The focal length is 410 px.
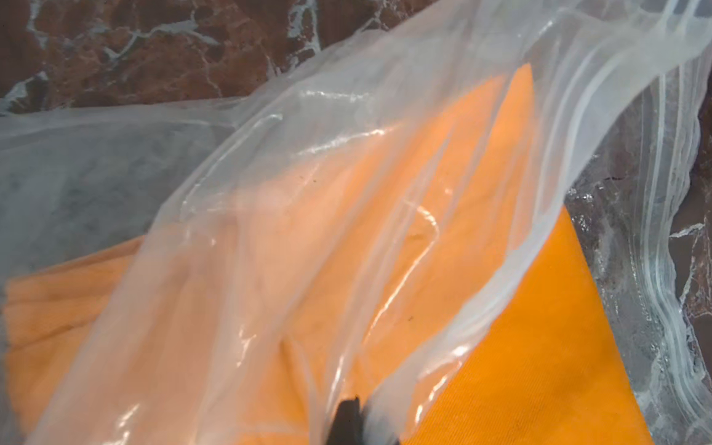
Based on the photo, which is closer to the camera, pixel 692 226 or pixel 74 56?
pixel 74 56

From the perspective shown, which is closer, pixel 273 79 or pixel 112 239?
pixel 112 239

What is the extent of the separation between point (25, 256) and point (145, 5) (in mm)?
122

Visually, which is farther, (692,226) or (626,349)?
(692,226)

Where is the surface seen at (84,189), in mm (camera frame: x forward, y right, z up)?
(190, -124, 15)

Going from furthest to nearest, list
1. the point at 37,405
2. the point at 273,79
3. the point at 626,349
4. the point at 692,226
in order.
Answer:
the point at 692,226 → the point at 626,349 → the point at 273,79 → the point at 37,405

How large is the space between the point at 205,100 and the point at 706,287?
37.1 centimetres

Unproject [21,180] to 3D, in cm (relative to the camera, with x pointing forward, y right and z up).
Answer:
(18.2, -14.6, 1.8)

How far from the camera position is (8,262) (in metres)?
0.180

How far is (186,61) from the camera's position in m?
0.205

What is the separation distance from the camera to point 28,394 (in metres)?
0.179

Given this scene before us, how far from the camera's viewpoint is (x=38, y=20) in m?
0.185

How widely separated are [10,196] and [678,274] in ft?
1.340

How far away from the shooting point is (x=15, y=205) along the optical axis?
0.595 ft

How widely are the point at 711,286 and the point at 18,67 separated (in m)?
0.454

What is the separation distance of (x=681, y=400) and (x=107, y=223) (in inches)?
14.81

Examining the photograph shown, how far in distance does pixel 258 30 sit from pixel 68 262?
0.454 feet

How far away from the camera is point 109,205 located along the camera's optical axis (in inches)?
7.58

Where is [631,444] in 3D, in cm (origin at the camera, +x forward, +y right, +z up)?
(22.1, 14.3, -10.7)

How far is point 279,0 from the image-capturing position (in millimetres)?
220

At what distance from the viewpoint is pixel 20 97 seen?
7.20 inches

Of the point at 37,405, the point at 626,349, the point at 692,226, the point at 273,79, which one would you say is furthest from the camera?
the point at 692,226

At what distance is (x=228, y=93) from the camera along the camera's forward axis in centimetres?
21.0
